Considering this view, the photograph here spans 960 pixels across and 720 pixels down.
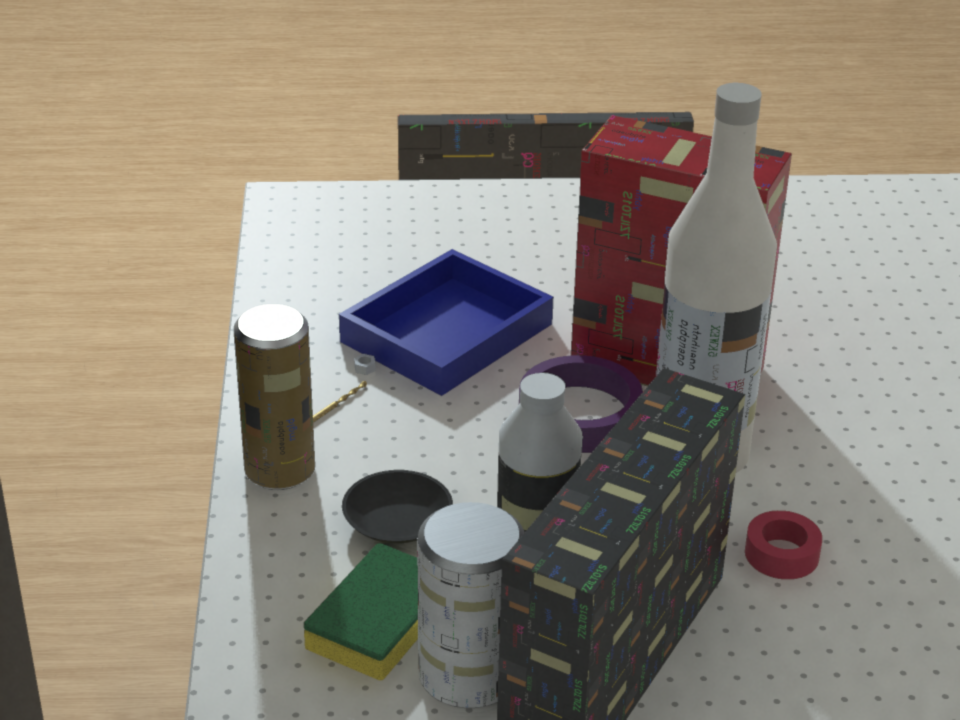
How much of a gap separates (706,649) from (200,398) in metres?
1.74

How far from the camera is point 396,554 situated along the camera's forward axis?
1.20m

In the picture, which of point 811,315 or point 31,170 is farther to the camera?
point 31,170

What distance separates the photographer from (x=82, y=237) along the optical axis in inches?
126.01

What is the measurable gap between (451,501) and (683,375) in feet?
0.70

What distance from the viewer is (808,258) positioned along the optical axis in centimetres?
157.7

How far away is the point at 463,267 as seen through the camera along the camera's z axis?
151.8 centimetres

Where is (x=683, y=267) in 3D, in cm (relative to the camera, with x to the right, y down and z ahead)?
(14.2, -6.4, 122.3)

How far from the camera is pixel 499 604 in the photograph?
1069 mm

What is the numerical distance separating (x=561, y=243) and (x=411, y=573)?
491 millimetres

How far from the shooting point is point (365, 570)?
1.19m

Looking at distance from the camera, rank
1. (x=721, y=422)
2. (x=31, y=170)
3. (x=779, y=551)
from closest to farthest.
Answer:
(x=721, y=422), (x=779, y=551), (x=31, y=170)

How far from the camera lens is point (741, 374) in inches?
49.75

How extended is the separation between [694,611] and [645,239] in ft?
1.00

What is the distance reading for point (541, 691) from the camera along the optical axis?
3.404ft

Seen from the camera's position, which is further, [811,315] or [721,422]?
[811,315]

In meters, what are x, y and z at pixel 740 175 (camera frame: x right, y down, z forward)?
(0.177, -0.125, 1.192)
